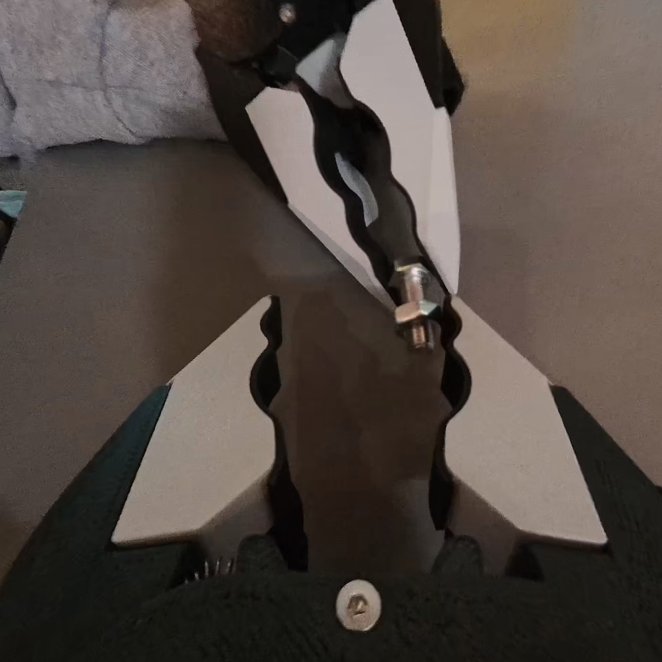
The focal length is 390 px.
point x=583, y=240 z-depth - 6.7 in
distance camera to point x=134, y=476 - 2.9 in
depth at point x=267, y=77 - 6.4 in
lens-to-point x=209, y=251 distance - 8.4 in
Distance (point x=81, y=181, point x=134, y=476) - 10.0 in
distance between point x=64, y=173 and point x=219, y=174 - 4.3 in
